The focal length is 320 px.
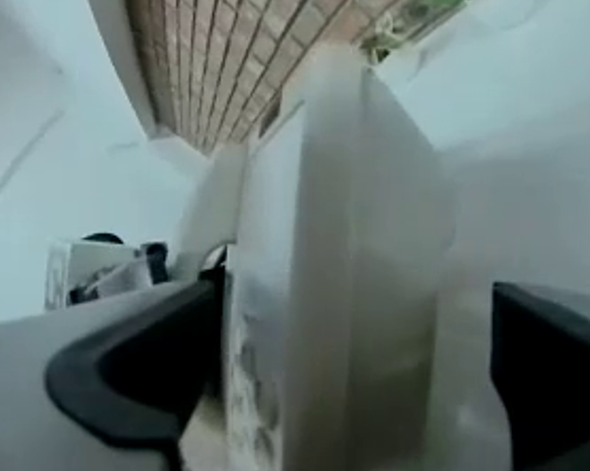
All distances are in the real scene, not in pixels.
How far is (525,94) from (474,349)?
0.487 feet

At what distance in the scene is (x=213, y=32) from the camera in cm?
69.1

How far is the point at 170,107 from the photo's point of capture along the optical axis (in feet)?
5.165

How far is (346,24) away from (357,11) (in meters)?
0.039

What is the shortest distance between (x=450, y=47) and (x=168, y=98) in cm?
149.6

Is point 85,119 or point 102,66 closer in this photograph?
point 102,66

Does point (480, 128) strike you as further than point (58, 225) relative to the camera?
No

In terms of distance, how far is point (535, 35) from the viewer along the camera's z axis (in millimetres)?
154

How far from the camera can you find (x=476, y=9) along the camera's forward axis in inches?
6.97

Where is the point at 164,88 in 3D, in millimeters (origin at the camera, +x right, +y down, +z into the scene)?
(-619, -632, 1334)

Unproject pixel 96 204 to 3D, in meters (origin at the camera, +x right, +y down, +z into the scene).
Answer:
(-1.382, -0.143, 2.149)

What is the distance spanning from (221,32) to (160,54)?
48.9 cm

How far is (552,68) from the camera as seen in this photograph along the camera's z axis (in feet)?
0.437

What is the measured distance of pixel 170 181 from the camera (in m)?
2.226

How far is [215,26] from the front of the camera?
2.174 feet

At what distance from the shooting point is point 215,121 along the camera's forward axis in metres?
1.334

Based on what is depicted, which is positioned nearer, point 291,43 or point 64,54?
point 291,43
